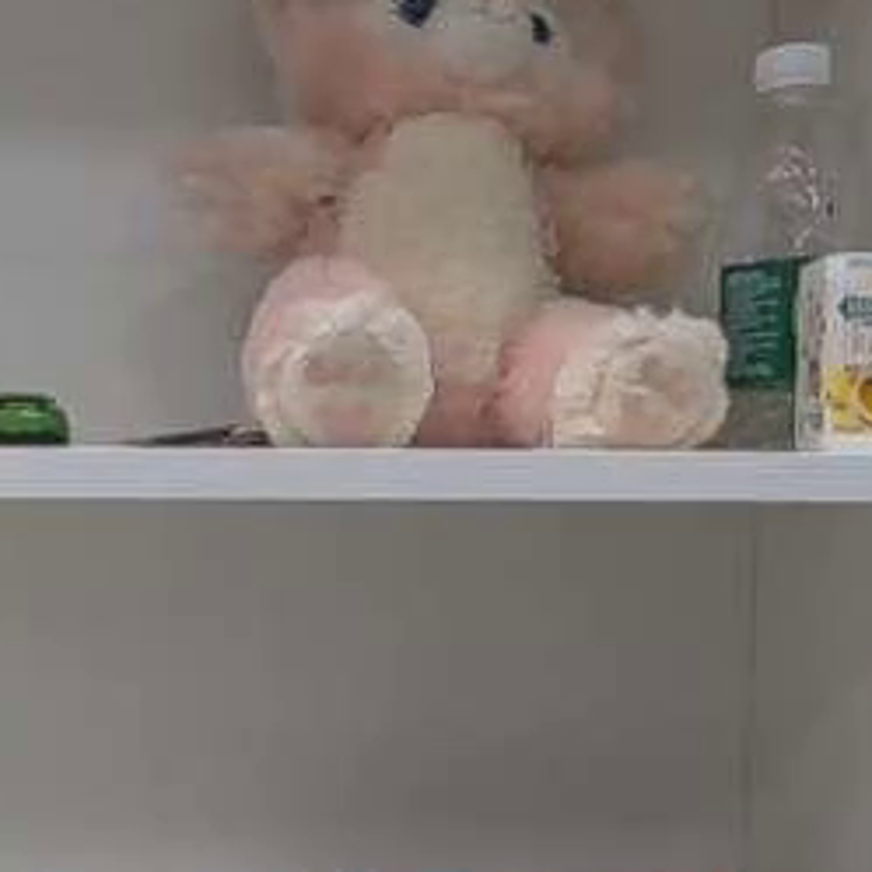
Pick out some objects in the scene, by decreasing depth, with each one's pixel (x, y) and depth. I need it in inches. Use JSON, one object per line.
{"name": "white round lid", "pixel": [807, 64], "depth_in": 23.4}
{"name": "clear plastic bottle", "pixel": [786, 208], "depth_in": 23.4}

